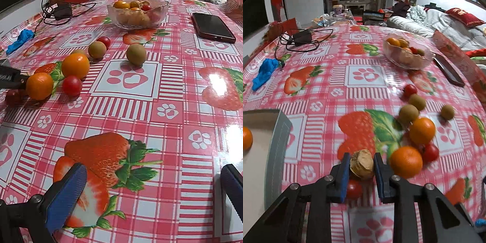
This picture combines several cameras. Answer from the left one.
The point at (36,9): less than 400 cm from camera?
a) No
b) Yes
b
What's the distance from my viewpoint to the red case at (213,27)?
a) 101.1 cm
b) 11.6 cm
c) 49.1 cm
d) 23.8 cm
d
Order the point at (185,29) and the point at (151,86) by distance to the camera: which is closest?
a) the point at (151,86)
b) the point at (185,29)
a
